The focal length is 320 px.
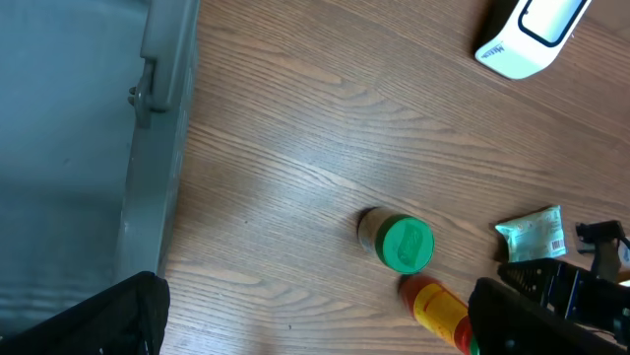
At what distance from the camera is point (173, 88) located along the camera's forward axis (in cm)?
21.4

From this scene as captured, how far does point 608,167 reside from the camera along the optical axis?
0.532m

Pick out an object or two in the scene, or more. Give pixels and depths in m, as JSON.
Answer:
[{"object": "teal packet", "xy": [533, 234], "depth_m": 0.480}]

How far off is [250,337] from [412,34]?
467 millimetres

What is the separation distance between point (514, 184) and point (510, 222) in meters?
0.059

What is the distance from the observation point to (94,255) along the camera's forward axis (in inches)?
14.42

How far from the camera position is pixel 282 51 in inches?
16.05

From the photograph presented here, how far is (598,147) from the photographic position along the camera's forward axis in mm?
525

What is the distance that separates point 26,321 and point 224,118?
318mm

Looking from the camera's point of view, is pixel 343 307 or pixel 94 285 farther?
pixel 343 307

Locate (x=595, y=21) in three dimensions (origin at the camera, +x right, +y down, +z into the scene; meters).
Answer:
(0.450, -0.253, 0.512)

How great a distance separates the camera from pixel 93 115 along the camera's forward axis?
0.361 m

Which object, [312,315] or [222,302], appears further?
[312,315]

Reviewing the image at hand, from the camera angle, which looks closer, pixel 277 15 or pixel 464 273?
pixel 277 15

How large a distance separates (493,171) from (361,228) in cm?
23.1

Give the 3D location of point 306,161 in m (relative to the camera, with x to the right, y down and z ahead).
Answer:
(-0.013, -0.023, 0.421)

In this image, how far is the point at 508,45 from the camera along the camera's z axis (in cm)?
41.8

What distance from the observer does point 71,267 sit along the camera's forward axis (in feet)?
1.187
